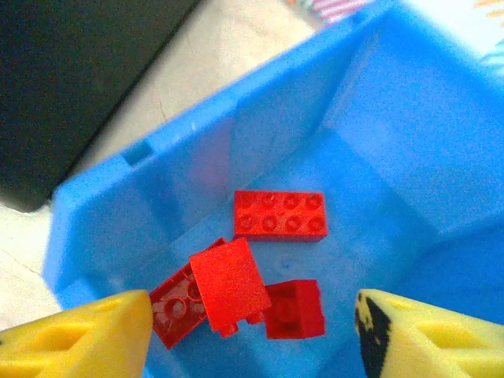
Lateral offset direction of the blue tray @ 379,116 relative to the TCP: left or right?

right

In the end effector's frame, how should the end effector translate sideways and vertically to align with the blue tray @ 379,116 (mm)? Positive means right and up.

89, 24

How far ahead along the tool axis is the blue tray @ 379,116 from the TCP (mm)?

147

